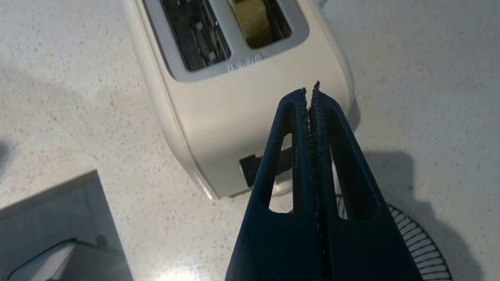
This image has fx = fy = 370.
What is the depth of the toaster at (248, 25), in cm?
24.0
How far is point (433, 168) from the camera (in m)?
0.387
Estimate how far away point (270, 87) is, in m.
0.227
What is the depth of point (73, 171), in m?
0.371
